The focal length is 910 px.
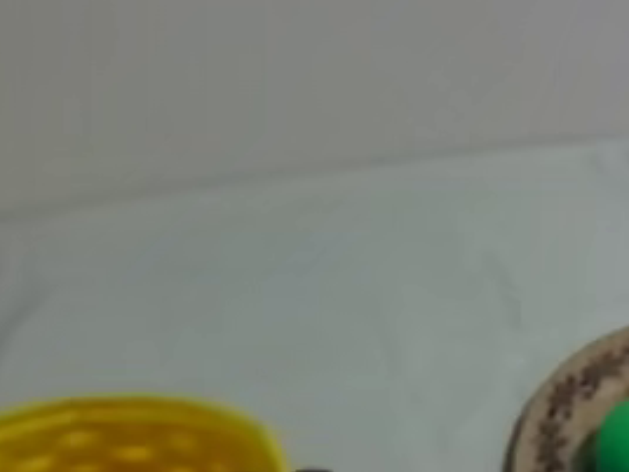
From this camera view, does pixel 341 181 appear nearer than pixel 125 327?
No

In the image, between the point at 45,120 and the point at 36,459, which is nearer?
the point at 36,459

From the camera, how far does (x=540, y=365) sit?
606mm

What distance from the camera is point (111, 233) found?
71.7cm

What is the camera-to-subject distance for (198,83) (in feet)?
2.33

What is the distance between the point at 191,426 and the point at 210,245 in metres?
0.28

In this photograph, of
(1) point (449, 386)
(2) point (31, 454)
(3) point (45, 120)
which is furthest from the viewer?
(3) point (45, 120)

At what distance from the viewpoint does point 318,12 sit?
27.54 inches

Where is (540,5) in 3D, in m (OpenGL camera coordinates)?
(0.192, 0.195, -0.737)

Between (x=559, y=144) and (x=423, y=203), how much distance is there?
0.16m

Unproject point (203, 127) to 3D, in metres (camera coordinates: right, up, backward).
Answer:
(-0.090, 0.088, -0.732)

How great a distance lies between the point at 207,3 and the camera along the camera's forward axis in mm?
673

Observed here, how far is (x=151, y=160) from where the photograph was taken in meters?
0.74

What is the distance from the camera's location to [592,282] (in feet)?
2.20

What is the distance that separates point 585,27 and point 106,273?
0.46 metres

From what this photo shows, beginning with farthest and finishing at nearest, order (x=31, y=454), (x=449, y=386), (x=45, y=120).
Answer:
(x=45, y=120), (x=449, y=386), (x=31, y=454)

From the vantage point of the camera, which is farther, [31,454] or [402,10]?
[402,10]

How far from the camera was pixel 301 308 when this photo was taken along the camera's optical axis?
2.119 ft

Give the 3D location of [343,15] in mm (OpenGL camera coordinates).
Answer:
(24, 174, -705)

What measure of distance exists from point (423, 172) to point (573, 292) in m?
0.18

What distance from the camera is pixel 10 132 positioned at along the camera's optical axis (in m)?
0.69

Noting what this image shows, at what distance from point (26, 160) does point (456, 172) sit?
361 millimetres

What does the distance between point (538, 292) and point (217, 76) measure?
29.8cm
